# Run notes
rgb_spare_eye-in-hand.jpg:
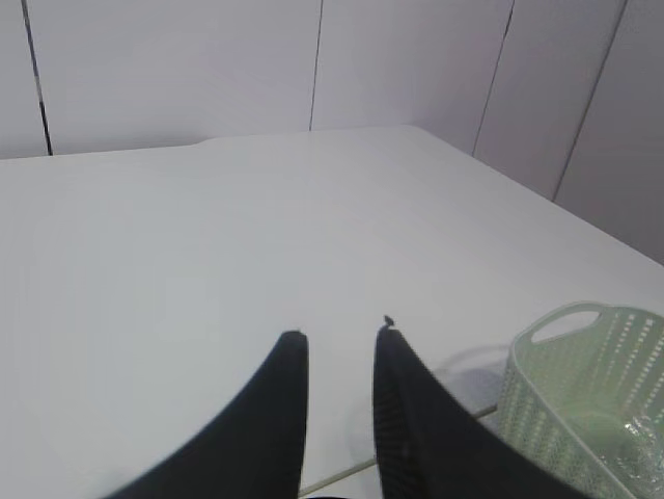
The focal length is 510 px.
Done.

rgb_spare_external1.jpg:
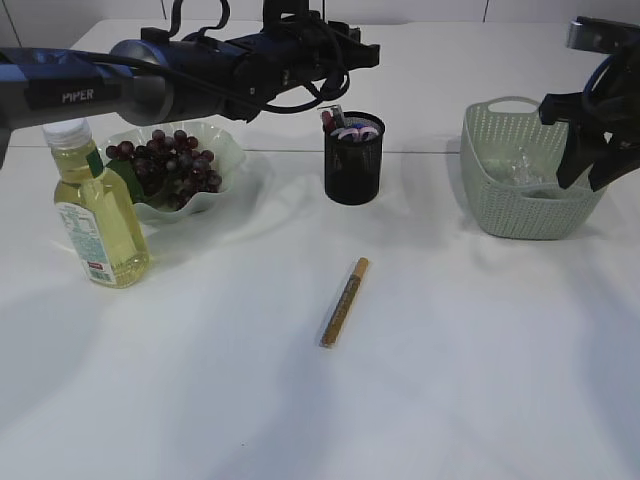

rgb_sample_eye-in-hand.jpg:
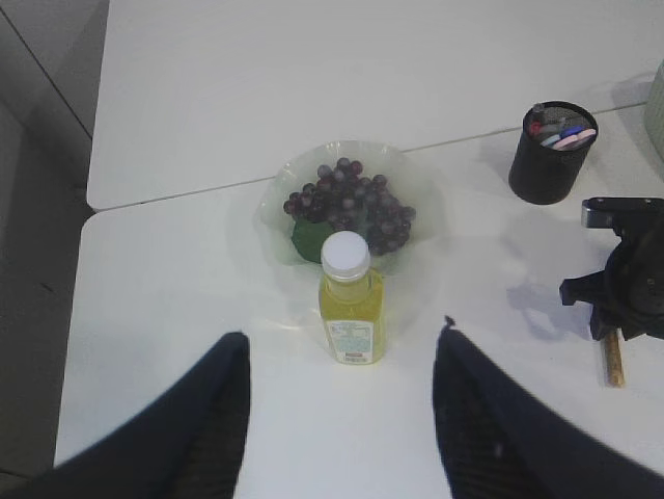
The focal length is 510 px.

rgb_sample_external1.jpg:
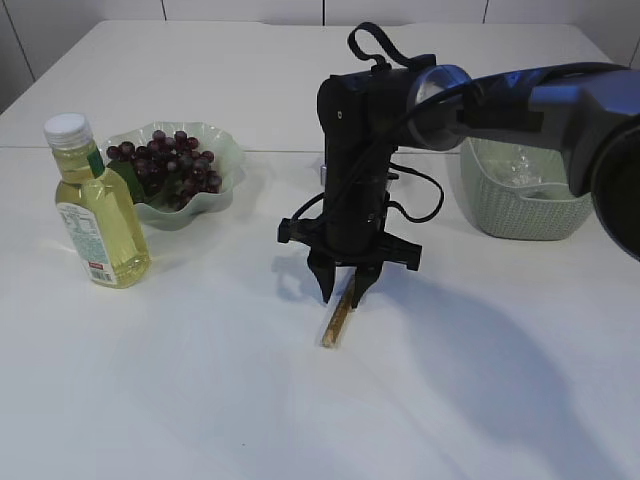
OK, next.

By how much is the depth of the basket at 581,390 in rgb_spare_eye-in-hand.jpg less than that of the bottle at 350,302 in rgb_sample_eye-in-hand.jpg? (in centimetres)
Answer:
6.6 centimetres
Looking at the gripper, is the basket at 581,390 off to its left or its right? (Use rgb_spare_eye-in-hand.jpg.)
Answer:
right
